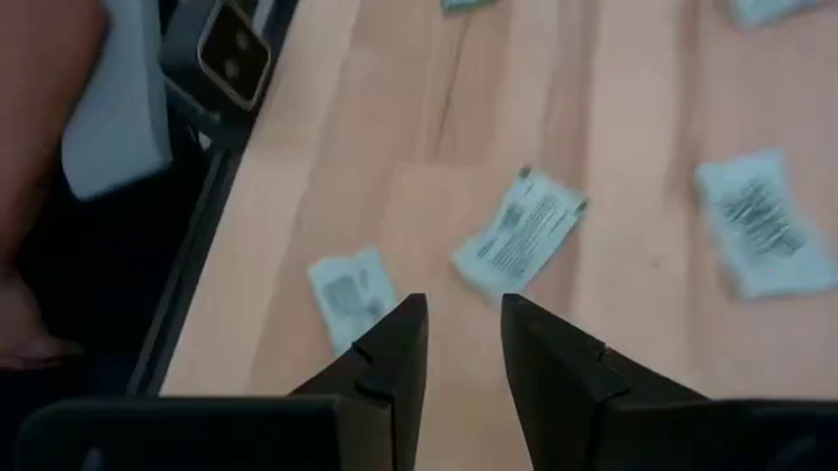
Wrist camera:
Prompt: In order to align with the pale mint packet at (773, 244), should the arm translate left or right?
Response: Right for the pale mint packet at (773, 244).

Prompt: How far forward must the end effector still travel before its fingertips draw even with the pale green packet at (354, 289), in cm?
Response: 8.2 centimetres more.

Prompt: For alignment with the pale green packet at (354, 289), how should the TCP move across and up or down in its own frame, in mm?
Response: It's 42 millimetres to the left and 37 millimetres down in the gripper's frame.

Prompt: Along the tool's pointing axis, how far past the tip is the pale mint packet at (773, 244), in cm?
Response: Approximately 6.2 centimetres.

